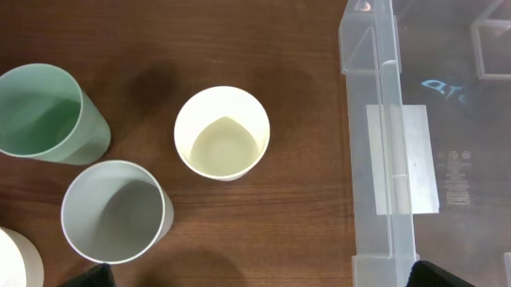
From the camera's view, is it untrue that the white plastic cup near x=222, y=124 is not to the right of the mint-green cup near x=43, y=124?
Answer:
Yes
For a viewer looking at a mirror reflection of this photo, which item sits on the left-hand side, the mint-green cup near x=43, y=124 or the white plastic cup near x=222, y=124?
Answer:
The white plastic cup
